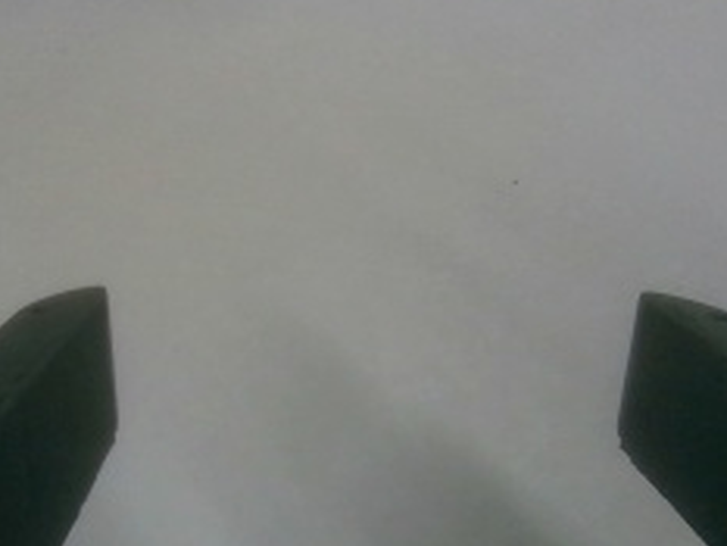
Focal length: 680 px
> Where along the depth axis is the point at (269, 151), counting from the camera? Roughly is fine.
199mm.
> What is the true 3D distance from the point at (85, 379) to the point at (269, 151)? Roughly is fine.
127mm.
> The point at (85, 379) closer than the point at (500, 179)? Reply YES or NO.
YES.
> How much distance separates the camera from the point at (379, 207)? Roughly is fine.
184mm.
> please estimate depth for the point at (425, 379)
Roughly is fine.
156mm.
> What depth does the camera see the point at (687, 404) at? Roughly is fine.
90mm.
> Work out how far the point at (10, 29) is from the camera's viewpoint. Roughly is fine.
246mm.
> So how far is the point at (500, 179) from the point at (10, 29)? Roughly is fine.
192mm.
